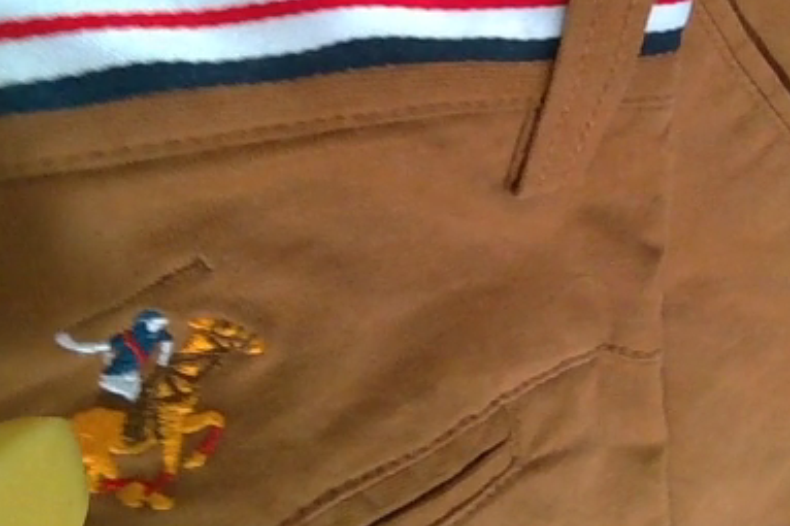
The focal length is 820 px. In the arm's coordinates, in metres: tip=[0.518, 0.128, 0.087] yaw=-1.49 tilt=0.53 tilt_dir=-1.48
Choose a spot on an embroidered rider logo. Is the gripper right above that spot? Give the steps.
Embroidered rider logo: at (153, 430)
Going straight down, the gripper lands at: (319, 242)
Gap right in the image ≈ -0.032 m
Gap up in the image ≈ -0.023 m
Image right, in the arm's axes = (cos(yaw), sin(yaw)) = (cos(-1.49), sin(-1.49)) = (0.081, -0.997)
Image up, in the arm's axes = (-sin(yaw), cos(yaw)) = (0.997, 0.081)
Move = gap right · image right + gap up · image up = -0.032 · (0.081, -0.997) + (-0.023) · (0.997, 0.081) = (-0.026, 0.030) m
New position = tip + move = (0.518, 0.128) + (-0.026, 0.030) = (0.492, 0.158) m
Distance to move = √((-0.026)² + 0.030²) = 0.040 m
Lined up (within 0.02 m)? 0.040 ≥ 0.02, so no
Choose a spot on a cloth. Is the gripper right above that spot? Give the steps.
Cloth: at (355, 97)
Going straight down, the gripper lands at: (319, 242)
Gap right in the image ≈ 0.007 m
Gap up in the image ≈ 0.027 m
Image right, in the arm's axes = (cos(yaw), sin(yaw)) = (cos(-1.49), sin(-1.49)) = (0.081, -0.997)
Image up, in the arm's axes = (-sin(yaw), cos(yaw)) = (0.997, 0.081)
Move = gap right · image right + gap up · image up = 0.007 · (0.081, -0.997) + 0.027 · (0.997, 0.081) = (0.027, -0.005) m
New position = tip + move = (0.518, 0.128) + (0.027, -0.005) = (0.545, 0.123) m
Distance to move = √(0.027² + (-0.005)²) = 0.027 m
Lined up (within 0.02 m)? 0.027 ≥ 0.02, so no
